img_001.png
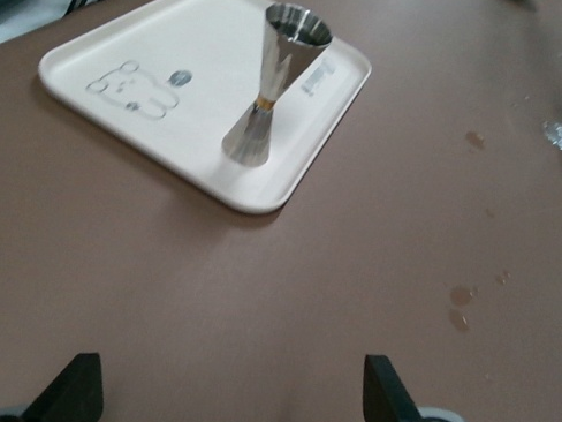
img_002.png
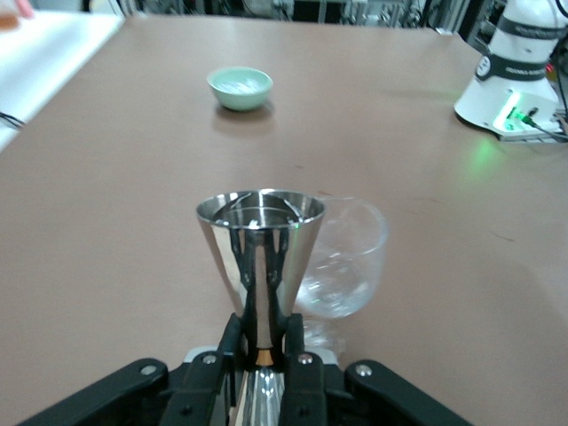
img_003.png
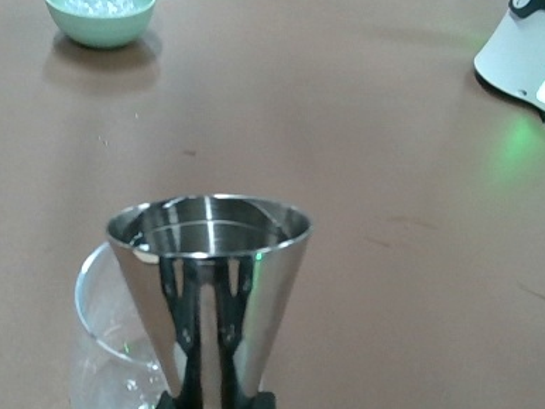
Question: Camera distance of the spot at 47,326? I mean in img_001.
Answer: 0.232 m.

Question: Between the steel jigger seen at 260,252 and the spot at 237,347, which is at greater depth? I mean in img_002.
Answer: The spot at 237,347.

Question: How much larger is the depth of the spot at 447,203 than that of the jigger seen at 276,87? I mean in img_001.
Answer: 0.121 m.

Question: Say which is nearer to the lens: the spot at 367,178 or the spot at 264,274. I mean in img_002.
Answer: The spot at 264,274.

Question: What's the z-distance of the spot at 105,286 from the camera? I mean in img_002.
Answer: 0.427 m.

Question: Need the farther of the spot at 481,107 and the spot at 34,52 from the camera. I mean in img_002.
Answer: The spot at 34,52.

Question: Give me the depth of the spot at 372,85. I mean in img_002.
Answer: 0.904 m.

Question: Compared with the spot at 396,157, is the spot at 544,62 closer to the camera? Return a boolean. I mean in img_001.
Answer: False

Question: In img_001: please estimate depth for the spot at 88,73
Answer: 0.360 m.

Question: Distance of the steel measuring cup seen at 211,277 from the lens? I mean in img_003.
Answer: 0.103 m.

